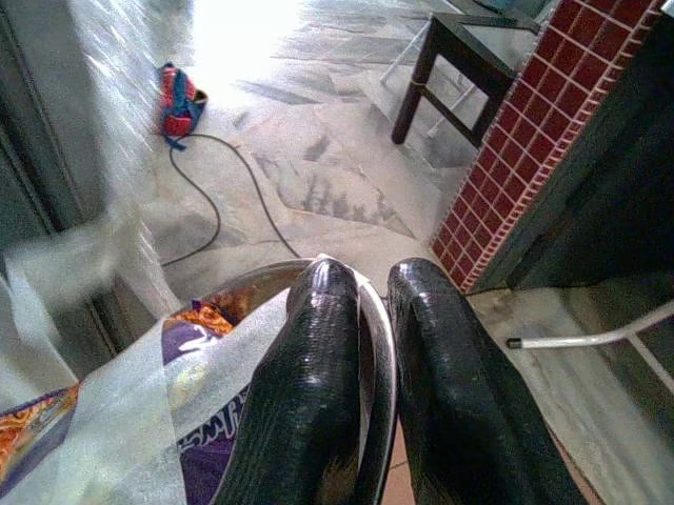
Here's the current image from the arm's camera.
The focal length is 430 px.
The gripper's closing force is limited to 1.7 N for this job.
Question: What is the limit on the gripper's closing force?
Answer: 1.7 N

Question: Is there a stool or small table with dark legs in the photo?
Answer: Yes, there is.

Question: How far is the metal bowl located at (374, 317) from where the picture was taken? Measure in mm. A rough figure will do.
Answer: 91 mm

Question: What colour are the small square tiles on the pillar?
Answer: The tiles are dark red.

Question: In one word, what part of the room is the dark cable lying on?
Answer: Floor

